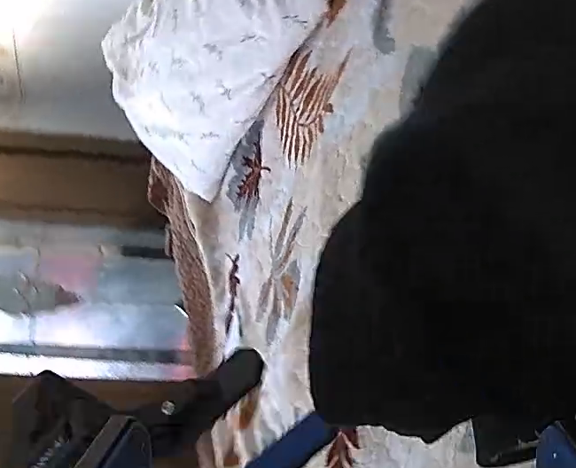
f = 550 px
depth separation the spot at pixel (76, 399) to the spot at pixel (365, 141) - 230 mm
the spot at pixel (187, 345) minus the spot at pixel (184, 268) depth - 312 mm
camera depth of the spot at pixel (249, 412) - 571 mm
the spot at pixel (128, 349) distance from lens - 1174 mm
Distance (the spot at pixel (187, 345), the spot at pixel (249, 412)) - 681 mm
the spot at pixel (58, 75) z-depth - 1190 mm
